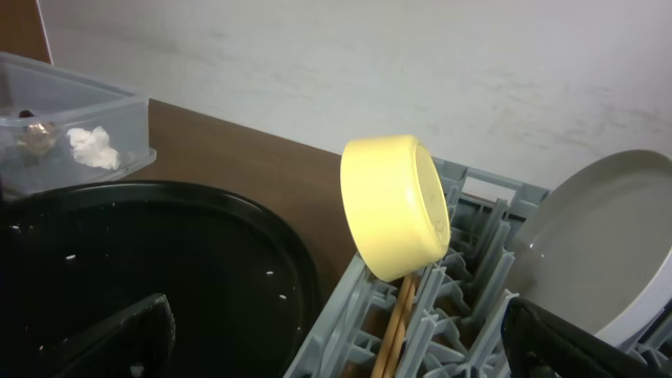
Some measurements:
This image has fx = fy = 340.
[INFO] the bowl at (394, 210) left-right offset from the gripper axis: Right 37 mm
[INFO] forward fingertip travel left to the bowl at (394, 210): 116 mm
